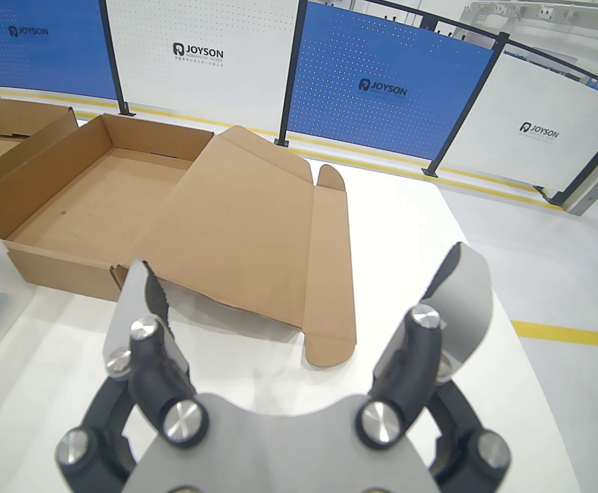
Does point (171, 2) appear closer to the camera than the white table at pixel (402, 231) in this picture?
No

